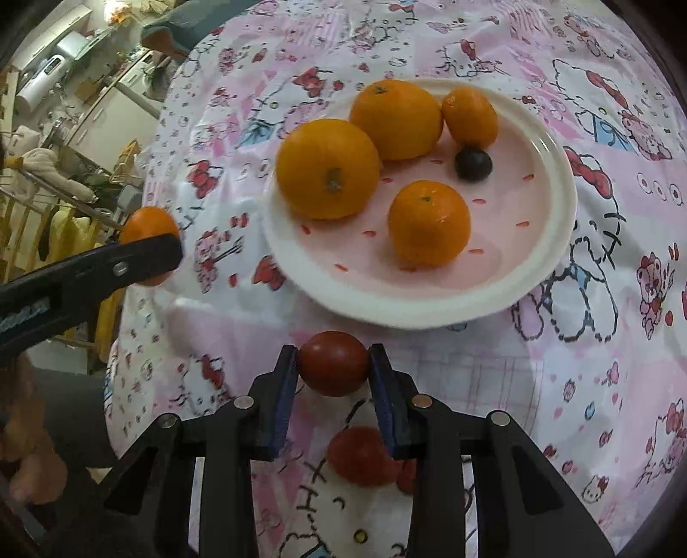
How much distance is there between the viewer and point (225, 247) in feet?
0.625

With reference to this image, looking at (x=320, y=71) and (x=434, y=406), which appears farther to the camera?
(x=320, y=71)

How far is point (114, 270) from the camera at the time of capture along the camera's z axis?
8.0cm

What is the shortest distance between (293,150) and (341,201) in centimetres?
4.0

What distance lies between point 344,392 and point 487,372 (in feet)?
0.229

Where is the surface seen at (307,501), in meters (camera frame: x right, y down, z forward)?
(-0.015, 0.129, 0.119)

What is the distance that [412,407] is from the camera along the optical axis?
2.86 inches

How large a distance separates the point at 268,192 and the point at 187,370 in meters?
0.147

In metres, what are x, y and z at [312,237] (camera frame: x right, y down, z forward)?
(-0.013, -0.030, 0.164)

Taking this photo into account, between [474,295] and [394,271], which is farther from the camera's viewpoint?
[394,271]

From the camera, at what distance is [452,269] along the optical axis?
0.129 metres

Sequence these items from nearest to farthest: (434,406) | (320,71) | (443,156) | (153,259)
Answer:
(434,406)
(153,259)
(443,156)
(320,71)

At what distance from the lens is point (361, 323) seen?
0.469 feet

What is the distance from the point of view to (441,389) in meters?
0.116

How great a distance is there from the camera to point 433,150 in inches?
6.27

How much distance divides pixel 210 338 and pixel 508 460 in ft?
0.618

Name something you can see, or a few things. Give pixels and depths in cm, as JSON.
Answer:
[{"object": "plate", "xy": [558, 241], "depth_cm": 8.9}, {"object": "red tomato", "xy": [334, 363], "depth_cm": 10.8}]

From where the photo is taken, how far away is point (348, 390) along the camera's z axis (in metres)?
0.112
